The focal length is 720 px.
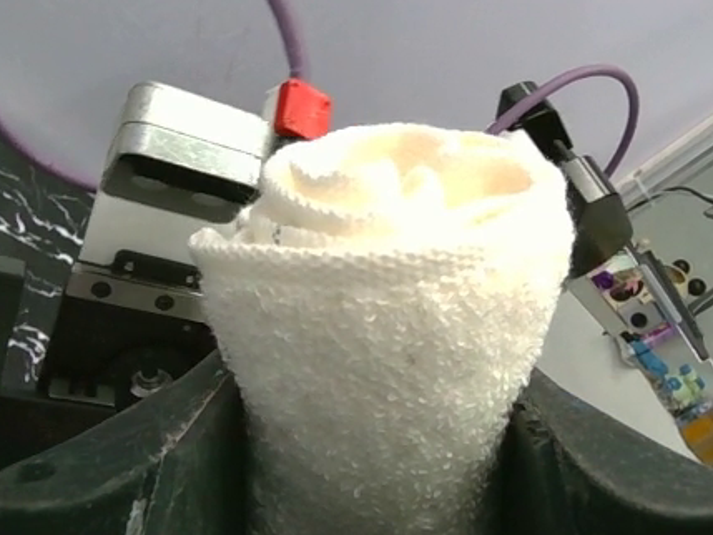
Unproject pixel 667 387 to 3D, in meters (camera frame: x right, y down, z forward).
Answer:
(1.212, 0.469, 2.763)

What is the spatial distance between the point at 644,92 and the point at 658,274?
0.228 metres

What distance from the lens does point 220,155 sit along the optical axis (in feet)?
0.659

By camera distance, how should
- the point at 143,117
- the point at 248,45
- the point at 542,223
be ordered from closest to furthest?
the point at 542,223, the point at 143,117, the point at 248,45

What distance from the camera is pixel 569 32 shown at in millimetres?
763

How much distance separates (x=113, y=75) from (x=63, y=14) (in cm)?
7.1

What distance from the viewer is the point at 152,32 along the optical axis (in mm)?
691

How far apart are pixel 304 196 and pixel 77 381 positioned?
177 mm

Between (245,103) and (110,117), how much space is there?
13.6 cm

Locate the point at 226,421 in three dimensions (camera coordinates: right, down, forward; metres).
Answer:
(-0.019, 0.023, 0.108)

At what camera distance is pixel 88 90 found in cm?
71.5

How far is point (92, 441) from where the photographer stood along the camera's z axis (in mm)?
90

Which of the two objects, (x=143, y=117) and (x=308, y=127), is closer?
(x=143, y=117)

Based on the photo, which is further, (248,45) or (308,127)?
(248,45)

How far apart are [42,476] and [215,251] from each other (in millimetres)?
33

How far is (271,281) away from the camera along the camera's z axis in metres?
0.088

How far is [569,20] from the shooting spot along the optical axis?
2.472 feet

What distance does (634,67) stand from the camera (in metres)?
0.804

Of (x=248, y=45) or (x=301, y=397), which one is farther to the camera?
(x=248, y=45)

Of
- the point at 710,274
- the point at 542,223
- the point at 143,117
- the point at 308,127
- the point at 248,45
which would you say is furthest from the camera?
the point at 710,274

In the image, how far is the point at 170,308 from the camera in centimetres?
23.7

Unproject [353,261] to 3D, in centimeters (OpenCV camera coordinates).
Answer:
(0.0, -0.1, 8.4)
